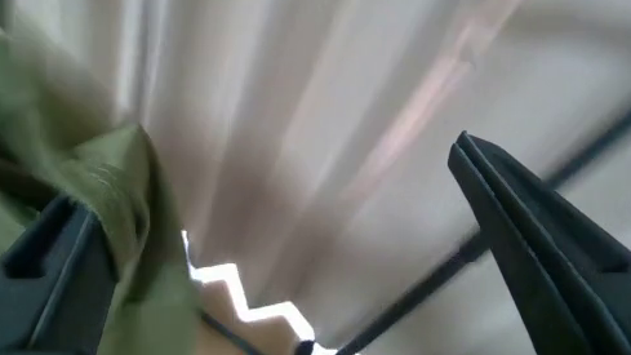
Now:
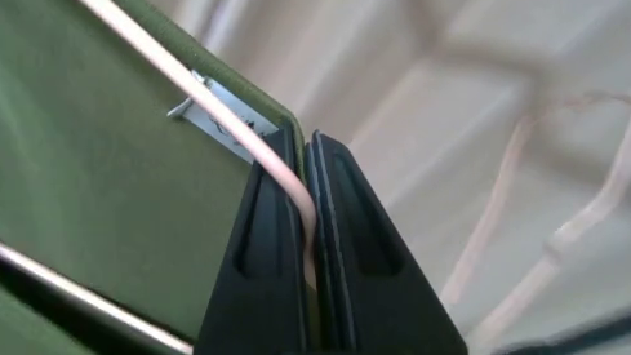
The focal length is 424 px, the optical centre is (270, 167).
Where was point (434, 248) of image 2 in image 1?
[417, 145]
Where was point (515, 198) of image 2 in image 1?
[482, 69]
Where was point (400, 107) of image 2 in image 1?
[347, 4]
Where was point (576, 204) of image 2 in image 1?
[543, 59]
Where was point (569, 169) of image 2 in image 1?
[527, 22]
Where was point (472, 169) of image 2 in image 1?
[433, 50]
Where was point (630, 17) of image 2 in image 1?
out of view
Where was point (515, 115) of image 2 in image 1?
out of view
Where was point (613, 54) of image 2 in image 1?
out of view
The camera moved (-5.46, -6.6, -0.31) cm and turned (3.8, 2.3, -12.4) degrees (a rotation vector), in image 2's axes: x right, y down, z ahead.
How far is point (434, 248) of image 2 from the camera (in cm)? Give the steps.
In image 1: (417, 145)
Lens distortion: small
Without the rotation = (417, 145) rotated by (-3.8, -2.3, 12.4) degrees = (397, 203)
Parallax in y = 203 - 248 = -45 px
Pixels from centre = 203 - 167 = 36 px
Depth = (focal length * move down - pixels from centre * move ahead) / parallax = (424 * (-6.6) - 36 * (-0.31)) / (-45) = (-2798.4 - (-11.16)) / (-45) = -2787.24 / (-45) = 61.9 cm
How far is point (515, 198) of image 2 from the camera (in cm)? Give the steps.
In image 1: (482, 69)
Lens distortion: small
Without the rotation = (482, 69) rotated by (-3.8, -2.3, 12.4) degrees = (472, 144)
Parallax in y = 144 - 198 = -54 px
Pixels from centre = 144 - 167 = -23 px
Depth = (focal length * move down - pixels from centre * move ahead) / parallax = (424 * (-6.6) - (-23) * (-0.31)) / (-54) = (-2798.4 - 7.13) / (-54) = -2805.53 / (-54) = 52.0 cm
